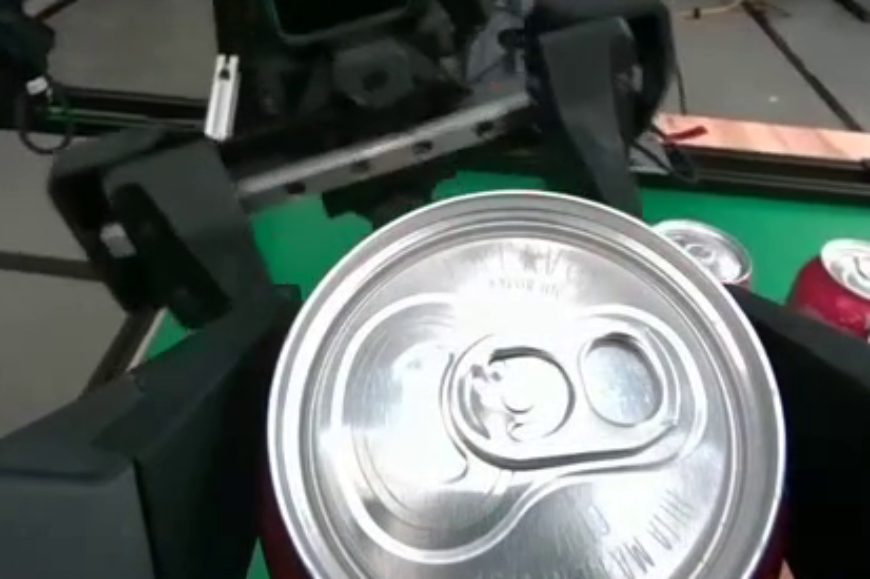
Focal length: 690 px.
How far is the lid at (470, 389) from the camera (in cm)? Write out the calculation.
Actual size ≈ 5.7 cm
Edge pixels: (272, 391), (773, 387)
Apparent size = √((773 - 272)² + (391 - 387)²) = 501 px
Distance = focal length × actual size / apparent size = 690 × 5.7 / 501 = 7.9 cm
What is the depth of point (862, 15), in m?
3.961
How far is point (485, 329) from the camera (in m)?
0.082
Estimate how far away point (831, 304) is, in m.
0.346
